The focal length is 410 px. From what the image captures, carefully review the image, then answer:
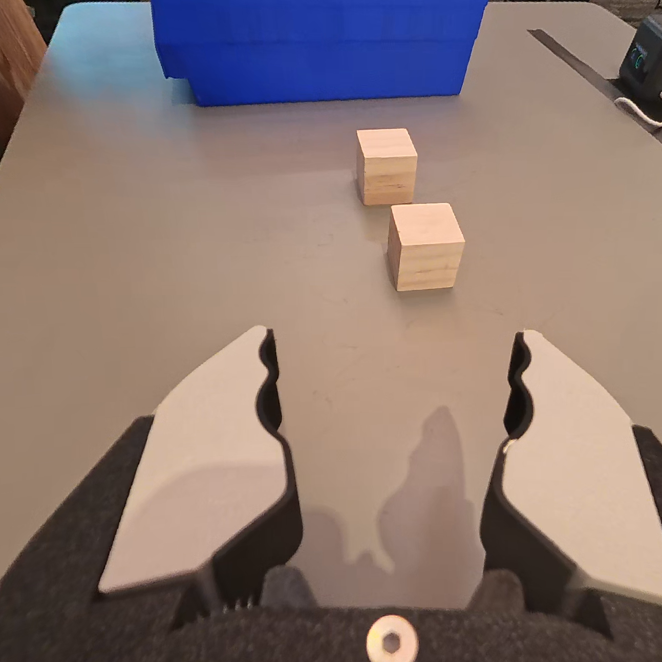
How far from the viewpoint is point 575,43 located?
538mm

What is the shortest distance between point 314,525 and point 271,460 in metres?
0.120

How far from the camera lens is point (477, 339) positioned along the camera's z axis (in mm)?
240

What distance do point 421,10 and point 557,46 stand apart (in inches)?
11.26

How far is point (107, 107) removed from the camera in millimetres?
427

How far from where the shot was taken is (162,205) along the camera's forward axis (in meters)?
0.334

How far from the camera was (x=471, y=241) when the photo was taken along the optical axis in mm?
296

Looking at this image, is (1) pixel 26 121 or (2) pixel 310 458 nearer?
(2) pixel 310 458

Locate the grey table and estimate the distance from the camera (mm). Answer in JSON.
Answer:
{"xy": [143, 267], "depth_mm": 292}

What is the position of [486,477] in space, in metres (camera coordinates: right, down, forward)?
(0.077, 0.073, 0.187)

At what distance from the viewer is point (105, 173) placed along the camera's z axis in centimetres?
36.1

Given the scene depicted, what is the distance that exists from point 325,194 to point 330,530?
0.251 m

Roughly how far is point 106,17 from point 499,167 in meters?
0.507

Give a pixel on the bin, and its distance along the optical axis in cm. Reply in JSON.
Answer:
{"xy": [318, 44], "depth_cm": 39.0}

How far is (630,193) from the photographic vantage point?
32.7 cm

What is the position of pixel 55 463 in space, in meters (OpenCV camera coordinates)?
(-0.124, 0.063, 0.211)

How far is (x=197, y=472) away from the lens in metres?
0.078
